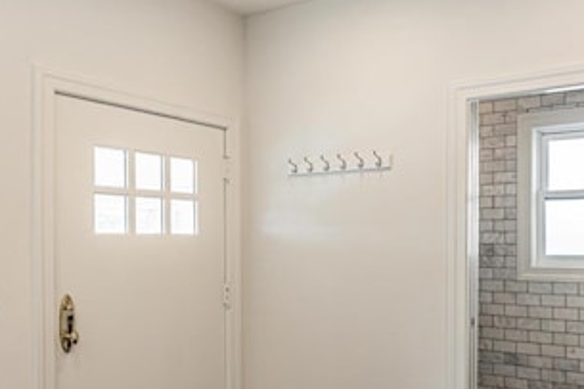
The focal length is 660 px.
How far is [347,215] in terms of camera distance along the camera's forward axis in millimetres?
3747

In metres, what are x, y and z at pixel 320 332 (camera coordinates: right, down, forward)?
(0.17, 0.81, 3.82)

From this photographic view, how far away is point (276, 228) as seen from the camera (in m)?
4.06

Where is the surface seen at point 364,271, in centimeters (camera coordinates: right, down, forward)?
(41, 43, 366)

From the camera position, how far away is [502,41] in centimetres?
323

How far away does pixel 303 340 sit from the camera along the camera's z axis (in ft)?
12.8

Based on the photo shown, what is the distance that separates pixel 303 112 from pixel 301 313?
120 cm

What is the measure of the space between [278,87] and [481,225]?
169cm

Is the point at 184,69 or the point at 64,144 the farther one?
the point at 184,69

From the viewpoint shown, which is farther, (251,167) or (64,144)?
(251,167)

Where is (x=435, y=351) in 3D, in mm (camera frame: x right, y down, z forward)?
(756, 824, 3345)

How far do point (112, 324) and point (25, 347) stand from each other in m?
0.47

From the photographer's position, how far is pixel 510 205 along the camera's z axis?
172 inches

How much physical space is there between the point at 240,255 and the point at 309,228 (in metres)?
0.52

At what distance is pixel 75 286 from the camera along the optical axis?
326 centimetres

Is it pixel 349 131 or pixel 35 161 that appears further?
pixel 349 131

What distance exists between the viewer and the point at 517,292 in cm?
429

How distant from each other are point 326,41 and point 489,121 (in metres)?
1.34

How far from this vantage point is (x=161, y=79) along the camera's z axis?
12.3 ft

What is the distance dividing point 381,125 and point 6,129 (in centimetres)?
184

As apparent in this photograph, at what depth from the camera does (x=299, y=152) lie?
13.1 ft
